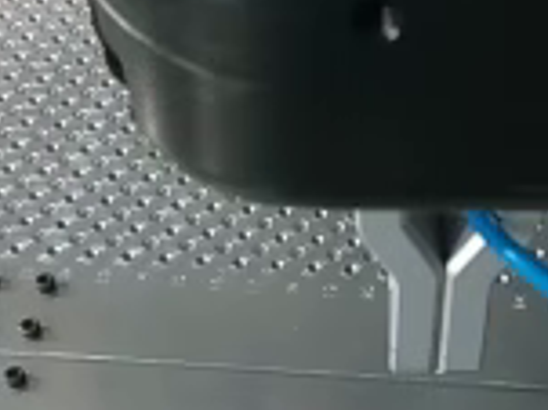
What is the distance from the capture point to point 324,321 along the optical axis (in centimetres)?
56.0

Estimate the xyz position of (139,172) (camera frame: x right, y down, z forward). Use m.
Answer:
(-0.077, -0.018, 0.643)

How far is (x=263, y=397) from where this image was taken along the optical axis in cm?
52.8

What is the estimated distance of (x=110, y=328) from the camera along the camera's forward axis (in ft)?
1.84

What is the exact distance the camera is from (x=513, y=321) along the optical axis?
55.6 cm

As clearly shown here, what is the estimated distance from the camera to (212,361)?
0.55 m

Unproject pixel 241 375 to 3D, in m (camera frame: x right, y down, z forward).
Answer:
(-0.016, 0.084, 0.538)

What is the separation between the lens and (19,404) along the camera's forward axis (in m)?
0.53

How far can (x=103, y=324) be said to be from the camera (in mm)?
563

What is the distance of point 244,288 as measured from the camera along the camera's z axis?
0.58 m

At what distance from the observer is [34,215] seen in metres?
0.62
